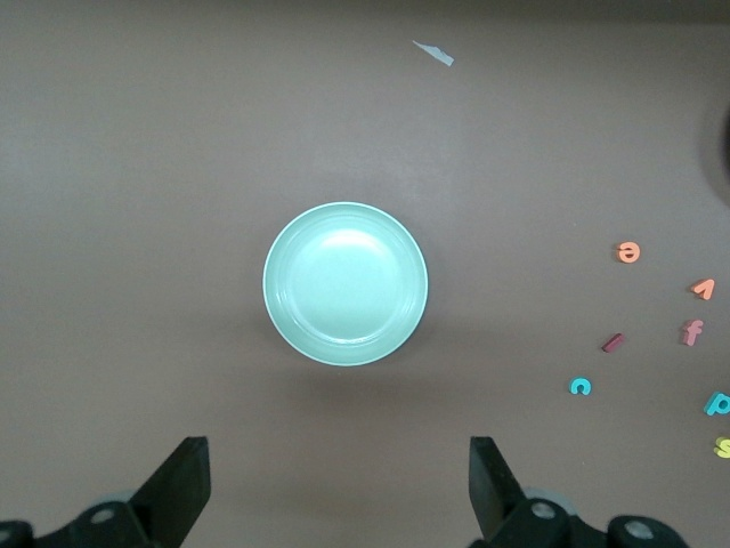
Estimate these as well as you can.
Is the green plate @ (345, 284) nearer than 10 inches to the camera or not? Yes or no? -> no
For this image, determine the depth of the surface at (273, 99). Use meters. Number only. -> 0.535
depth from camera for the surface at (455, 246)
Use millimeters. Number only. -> 546
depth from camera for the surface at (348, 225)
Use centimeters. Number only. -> 53.8
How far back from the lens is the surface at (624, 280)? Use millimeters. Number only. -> 545
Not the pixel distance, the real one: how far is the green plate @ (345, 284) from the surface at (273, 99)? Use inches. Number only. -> 9.5
